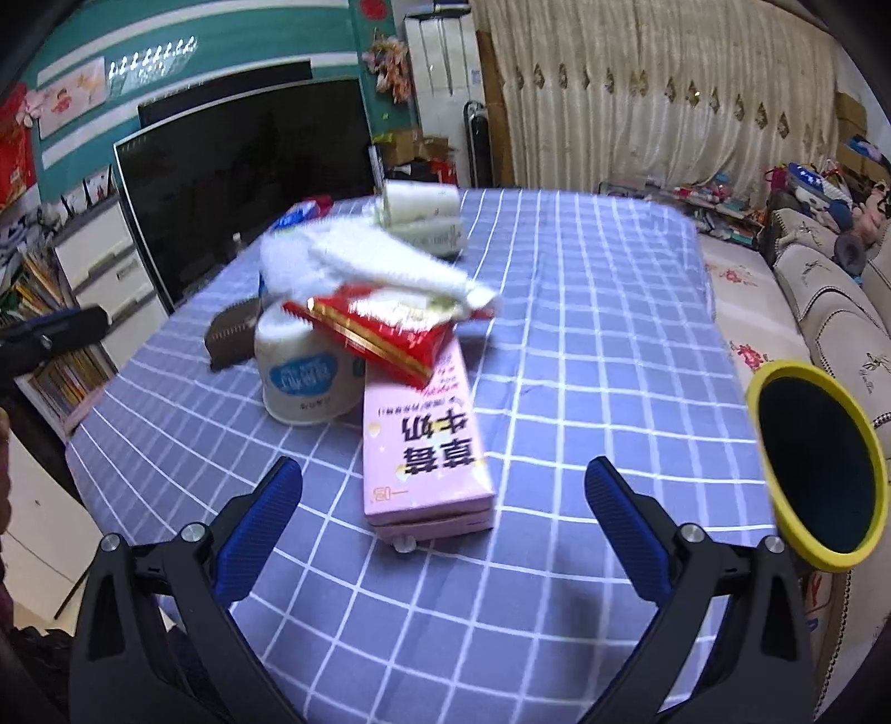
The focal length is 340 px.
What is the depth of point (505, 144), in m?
2.353
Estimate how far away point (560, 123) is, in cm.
210.8
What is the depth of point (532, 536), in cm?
13.2
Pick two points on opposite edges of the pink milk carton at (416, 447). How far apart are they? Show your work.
Physical span ≈ 4.8 cm
Opposite edges: (363, 460), (479, 433)
Span in pixels = √((479 − 363)² + (460 − 433)²) = 119 px
